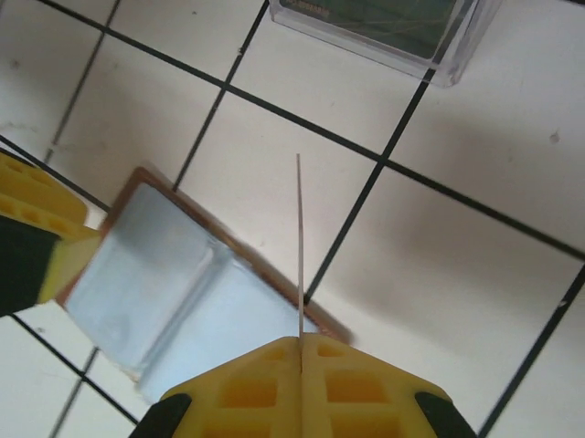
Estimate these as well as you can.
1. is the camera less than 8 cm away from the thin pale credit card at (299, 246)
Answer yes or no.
No.
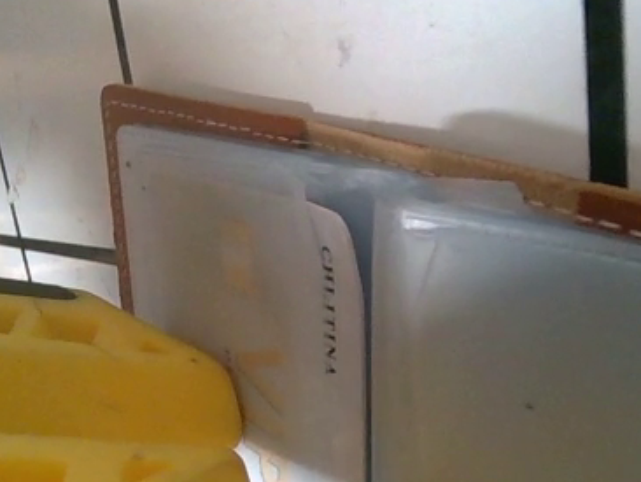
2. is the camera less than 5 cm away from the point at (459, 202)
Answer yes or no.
No.
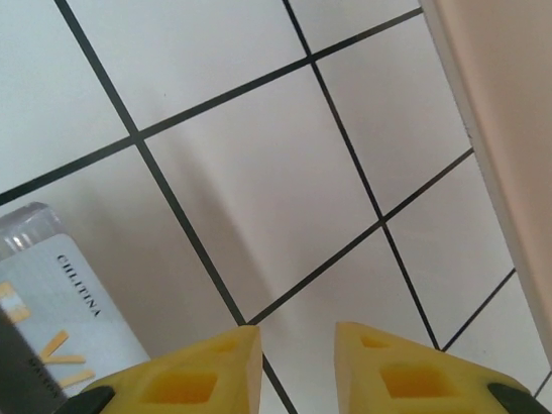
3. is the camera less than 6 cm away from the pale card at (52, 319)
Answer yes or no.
No.
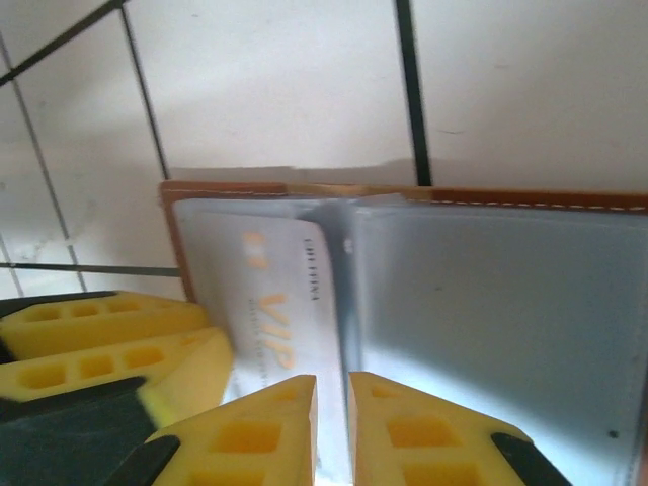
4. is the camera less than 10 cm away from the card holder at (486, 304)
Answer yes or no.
Yes.
